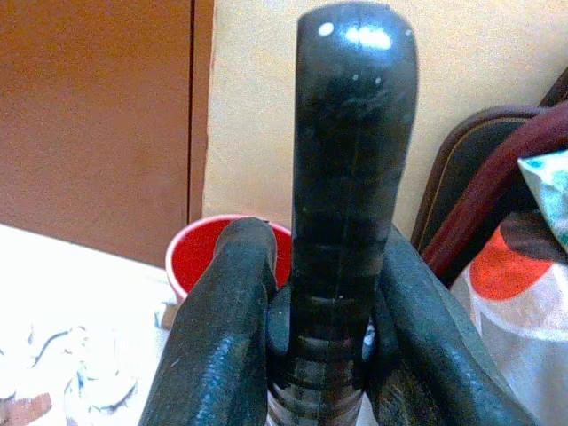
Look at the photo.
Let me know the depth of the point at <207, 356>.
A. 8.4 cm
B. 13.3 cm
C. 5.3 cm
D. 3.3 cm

C.

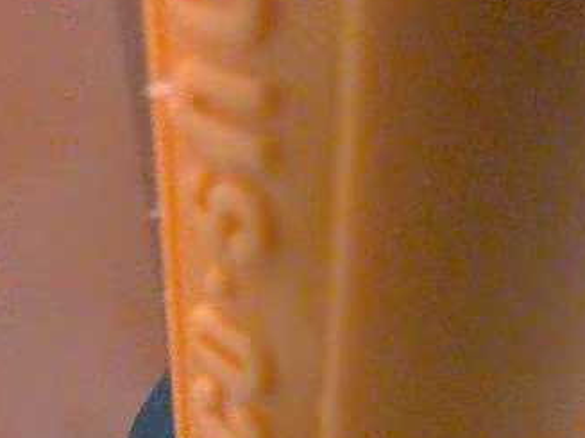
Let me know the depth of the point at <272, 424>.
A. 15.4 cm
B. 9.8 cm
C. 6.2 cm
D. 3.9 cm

C.

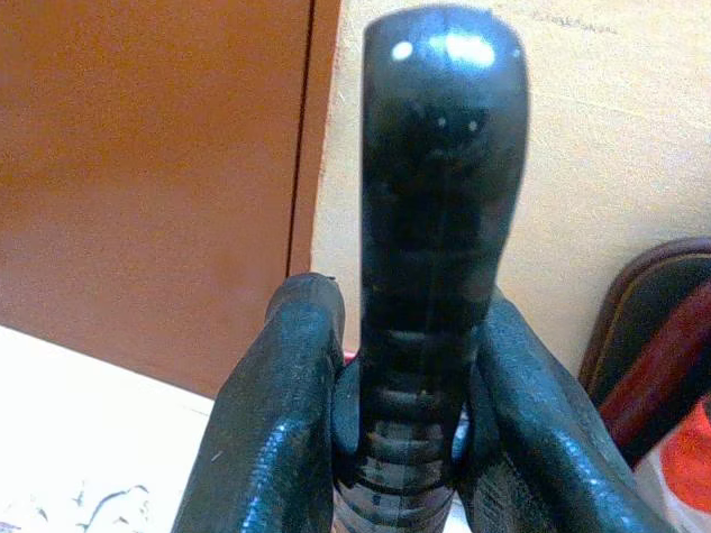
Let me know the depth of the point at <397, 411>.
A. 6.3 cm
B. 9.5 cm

A.

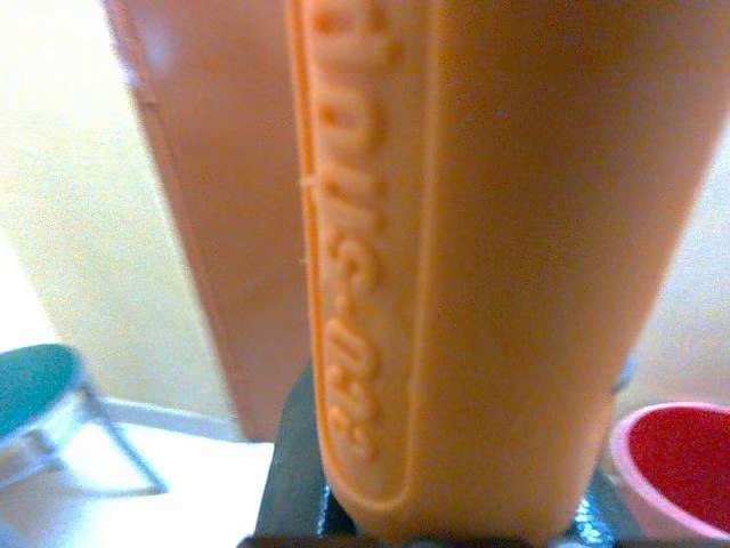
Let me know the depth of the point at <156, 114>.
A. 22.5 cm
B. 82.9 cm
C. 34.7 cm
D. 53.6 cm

B.

